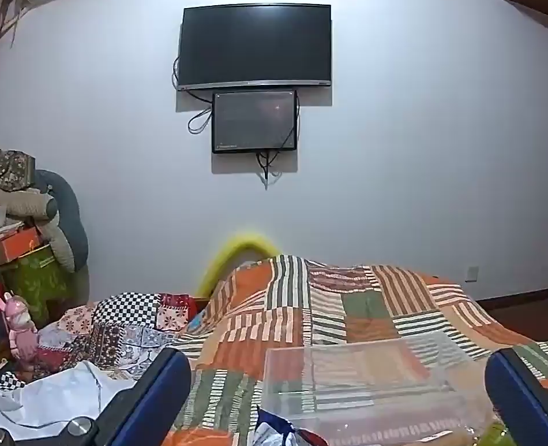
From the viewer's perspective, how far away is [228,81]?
61.55 inches

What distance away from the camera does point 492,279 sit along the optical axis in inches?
73.61

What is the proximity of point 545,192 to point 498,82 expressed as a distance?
2.551 feet

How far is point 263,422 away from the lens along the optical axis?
301 millimetres

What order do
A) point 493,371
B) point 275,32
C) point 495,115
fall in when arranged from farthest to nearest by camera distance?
point 495,115, point 275,32, point 493,371

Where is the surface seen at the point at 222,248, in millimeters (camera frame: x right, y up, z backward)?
(-261, -125, -1768)

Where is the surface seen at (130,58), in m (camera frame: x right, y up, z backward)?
(-0.772, 0.844, -1.594)

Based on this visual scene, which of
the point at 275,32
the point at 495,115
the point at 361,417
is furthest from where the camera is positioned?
the point at 495,115

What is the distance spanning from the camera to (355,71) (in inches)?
64.58

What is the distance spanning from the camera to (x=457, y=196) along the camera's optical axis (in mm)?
1761

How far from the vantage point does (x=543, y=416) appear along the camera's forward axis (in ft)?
0.179

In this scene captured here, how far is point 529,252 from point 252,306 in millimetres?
1977

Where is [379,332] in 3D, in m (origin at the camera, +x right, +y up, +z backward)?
(0.227, -0.239, -0.723)

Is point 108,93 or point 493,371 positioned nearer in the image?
point 493,371

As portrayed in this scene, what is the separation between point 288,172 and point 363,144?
0.399 meters

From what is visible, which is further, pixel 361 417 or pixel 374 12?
pixel 374 12

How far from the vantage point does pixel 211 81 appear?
1563 mm

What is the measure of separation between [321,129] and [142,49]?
3.362ft

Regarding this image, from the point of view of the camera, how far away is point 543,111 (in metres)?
1.680

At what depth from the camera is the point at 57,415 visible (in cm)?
56.4

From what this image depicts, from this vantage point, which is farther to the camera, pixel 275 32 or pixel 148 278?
pixel 148 278

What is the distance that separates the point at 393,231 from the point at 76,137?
69.90 inches

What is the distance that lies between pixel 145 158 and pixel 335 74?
3.356 feet
